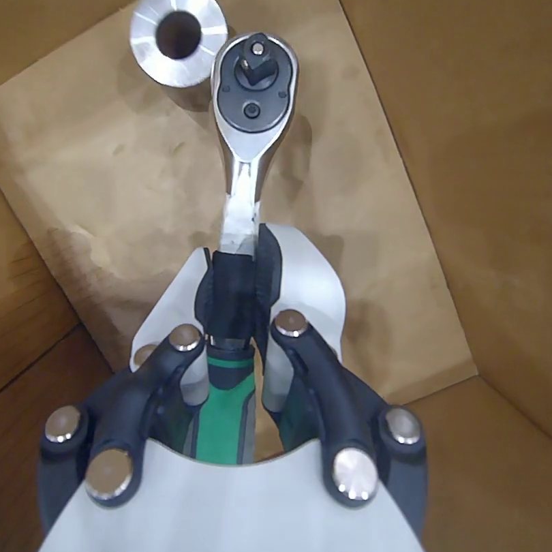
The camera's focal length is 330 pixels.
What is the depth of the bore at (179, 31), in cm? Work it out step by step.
Physical span ≈ 2.1 cm
Edges: (164, 55), (192, 14)
Span in pixels = sqrt((192 - 164)^2 + (55 - 14)^2) = 50 px
Depth = focal length * physical span / span in pixels = 330 * 2.1 / 50 = 13.9 cm
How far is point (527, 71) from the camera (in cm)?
8.2
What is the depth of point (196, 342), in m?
0.084
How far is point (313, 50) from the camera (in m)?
0.176
